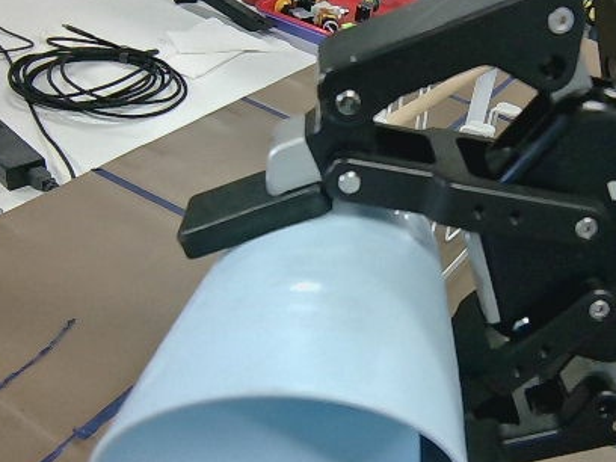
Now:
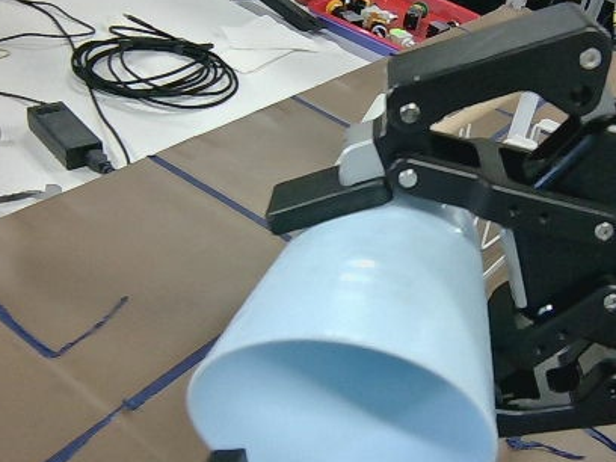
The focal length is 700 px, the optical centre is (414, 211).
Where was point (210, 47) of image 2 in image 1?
[155, 53]
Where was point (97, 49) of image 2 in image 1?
[35, 62]
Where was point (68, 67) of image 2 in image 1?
[6, 83]
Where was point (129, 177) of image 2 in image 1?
[72, 193]
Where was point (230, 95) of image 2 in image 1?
[179, 102]
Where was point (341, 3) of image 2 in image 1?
[290, 1]
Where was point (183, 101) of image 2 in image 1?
[129, 111]
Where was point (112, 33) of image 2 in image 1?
[51, 45]
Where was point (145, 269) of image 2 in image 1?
[93, 288]
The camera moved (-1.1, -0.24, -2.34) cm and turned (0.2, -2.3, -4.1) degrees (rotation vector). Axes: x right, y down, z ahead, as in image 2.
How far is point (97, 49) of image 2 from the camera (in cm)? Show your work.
Same point in image 1: (35, 62)
Lens distortion: small
Corrected for the turn = (35, 62) rotated by (-0.2, 2.3, 4.1) degrees = (82, 42)
Shift in x = 82 − 97 = -15 px
Pixels from centre = 82 − 414 = -332 px
Depth = (focal length × move right − pixels from centre × move ahead) / shift = (700 × (-1.1) − (-332) × (-2.34)) / (-15) = (-770 − 776.88) / (-15) = -1546.88 / (-15) = 103.1 cm
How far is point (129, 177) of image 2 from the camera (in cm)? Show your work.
Same point in image 1: (72, 193)
Lens distortion: small
Corrected for the turn = (72, 193) rotated by (-0.2, 2.3, 4.1) degrees = (108, 173)
Shift in x = 108 − 129 = -21 px
Pixels from centre = 108 − 414 = -306 px
Depth = (focal length × move right − pixels from centre × move ahead) / shift = (700 × (-1.1) − (-306) × (-2.34)) / (-21) = (-770 − 716.04) / (-21) = -1486.04 / (-21) = 70.8 cm
